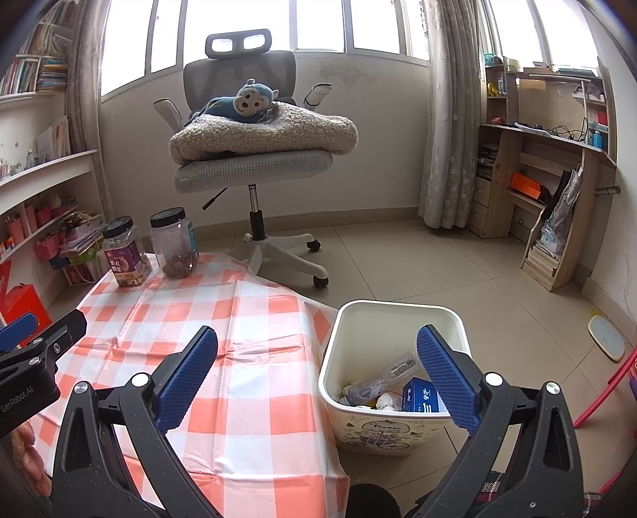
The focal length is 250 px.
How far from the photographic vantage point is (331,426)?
0.312 meters

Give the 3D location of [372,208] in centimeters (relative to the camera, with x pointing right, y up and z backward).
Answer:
(34.2, 32.6, -150.9)

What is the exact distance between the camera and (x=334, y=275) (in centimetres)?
103.3

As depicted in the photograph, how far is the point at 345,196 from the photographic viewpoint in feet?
4.783

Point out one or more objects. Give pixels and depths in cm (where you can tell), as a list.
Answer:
- white bin [398,311]: 43.6 cm
- blue carton [420,395]
- clear plastic bottle [382,379]

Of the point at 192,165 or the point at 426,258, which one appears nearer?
the point at 192,165

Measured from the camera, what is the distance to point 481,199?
1.238 metres

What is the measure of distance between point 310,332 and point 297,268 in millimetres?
535

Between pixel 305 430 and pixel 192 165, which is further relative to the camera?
pixel 192 165

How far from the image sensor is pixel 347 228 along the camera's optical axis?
1.463m

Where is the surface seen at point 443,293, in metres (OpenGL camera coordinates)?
(0.498, -0.129, -0.883)

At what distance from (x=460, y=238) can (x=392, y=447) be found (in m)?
1.290

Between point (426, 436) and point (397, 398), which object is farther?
point (397, 398)

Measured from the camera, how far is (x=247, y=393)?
0.288 meters

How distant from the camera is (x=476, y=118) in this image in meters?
1.029

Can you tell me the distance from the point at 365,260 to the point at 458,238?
2.186ft

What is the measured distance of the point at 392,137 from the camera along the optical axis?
131.8cm

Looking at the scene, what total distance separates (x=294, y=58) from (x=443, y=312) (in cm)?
116.5
